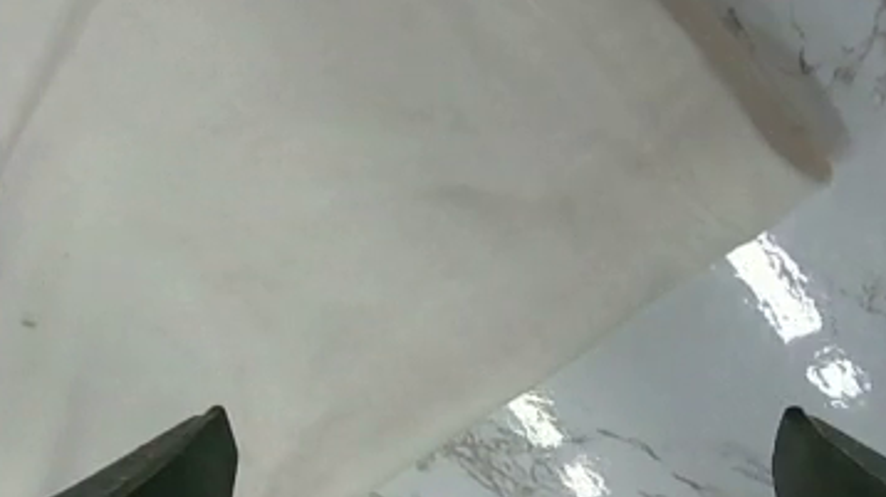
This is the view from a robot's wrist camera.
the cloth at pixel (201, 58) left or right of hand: left
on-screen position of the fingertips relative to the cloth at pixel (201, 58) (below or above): below
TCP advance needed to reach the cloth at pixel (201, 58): 12.6 centimetres
